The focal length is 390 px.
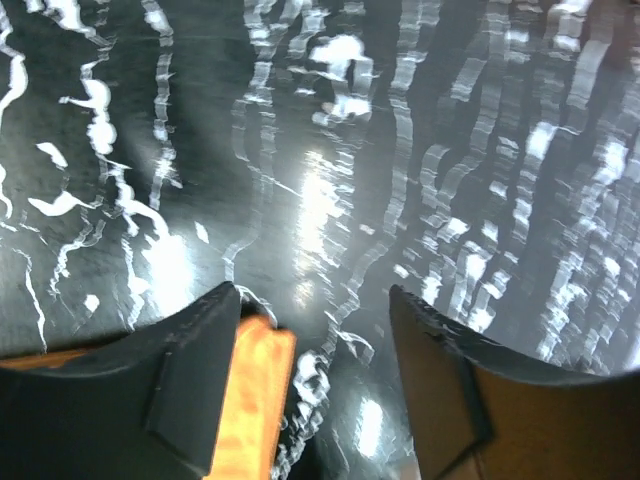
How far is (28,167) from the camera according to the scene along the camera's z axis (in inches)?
5.94

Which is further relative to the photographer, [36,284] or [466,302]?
[466,302]

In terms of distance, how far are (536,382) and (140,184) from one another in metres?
0.167

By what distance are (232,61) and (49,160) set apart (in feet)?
0.284

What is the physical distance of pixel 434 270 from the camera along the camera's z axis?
0.950 ft

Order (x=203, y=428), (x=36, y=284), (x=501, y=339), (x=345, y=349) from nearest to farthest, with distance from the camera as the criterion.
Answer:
(x=203, y=428) < (x=36, y=284) < (x=345, y=349) < (x=501, y=339)

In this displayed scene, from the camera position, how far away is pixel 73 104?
0.151 metres

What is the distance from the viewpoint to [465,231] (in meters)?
0.292

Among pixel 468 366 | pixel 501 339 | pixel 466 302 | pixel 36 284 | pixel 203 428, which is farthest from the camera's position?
pixel 501 339

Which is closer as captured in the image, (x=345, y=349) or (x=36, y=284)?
(x=36, y=284)

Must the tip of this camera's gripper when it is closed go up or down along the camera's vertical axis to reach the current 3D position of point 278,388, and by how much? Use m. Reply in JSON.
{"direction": "down", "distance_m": 0.070}

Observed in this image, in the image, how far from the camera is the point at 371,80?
212mm

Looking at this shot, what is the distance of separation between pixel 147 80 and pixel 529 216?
30.1 centimetres

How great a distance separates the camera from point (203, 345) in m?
0.103

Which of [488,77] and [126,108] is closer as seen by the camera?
[126,108]

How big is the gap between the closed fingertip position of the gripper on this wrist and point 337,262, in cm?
9.4

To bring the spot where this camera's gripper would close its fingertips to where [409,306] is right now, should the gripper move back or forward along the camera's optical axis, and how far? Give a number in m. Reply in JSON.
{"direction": "back", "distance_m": 0.025}

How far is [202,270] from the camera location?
20.0 centimetres

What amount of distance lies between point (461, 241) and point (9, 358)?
27.8 centimetres

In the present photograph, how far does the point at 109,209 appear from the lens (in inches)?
6.68

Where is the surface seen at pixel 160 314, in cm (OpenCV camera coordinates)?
(-8.2, 3.6, 19.7)

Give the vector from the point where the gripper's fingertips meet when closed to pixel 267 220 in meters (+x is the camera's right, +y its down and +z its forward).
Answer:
(-0.027, -0.032, 0.060)

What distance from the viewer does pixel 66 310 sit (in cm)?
17.5

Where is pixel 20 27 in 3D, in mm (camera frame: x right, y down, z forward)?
(-107, -77, 137)

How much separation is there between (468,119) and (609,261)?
0.302 metres

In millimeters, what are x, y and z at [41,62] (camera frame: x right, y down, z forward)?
(-104, -67, 143)

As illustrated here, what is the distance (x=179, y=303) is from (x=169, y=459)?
126 millimetres
